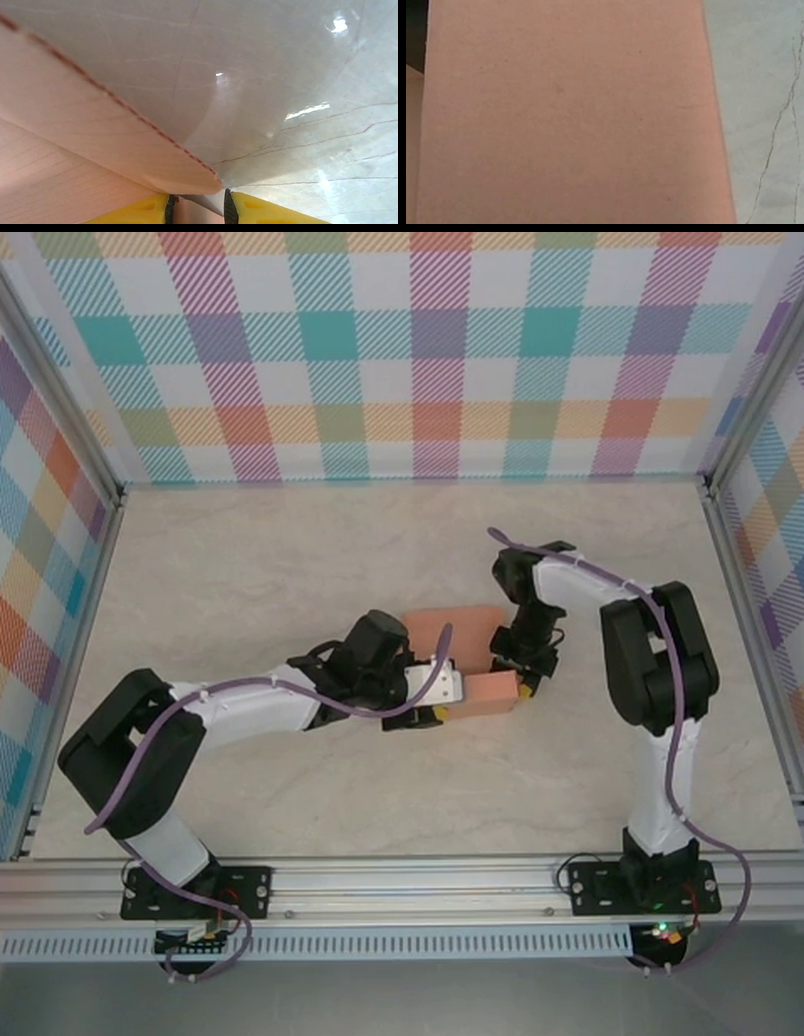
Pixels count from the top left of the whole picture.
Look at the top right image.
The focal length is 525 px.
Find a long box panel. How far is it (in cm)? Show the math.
Position in the image: (578, 181)
Edges: (421, 167), (727, 167)
Apparent size = 727 − 421 = 306 px
True size ≈ 3.9 cm
Distance from the camera = focal length × true size / apparent size = 525 × 3.9 / 306 = 6.7 cm
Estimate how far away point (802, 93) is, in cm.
16.9
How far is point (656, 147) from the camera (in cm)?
6.7
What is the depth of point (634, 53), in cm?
7.2
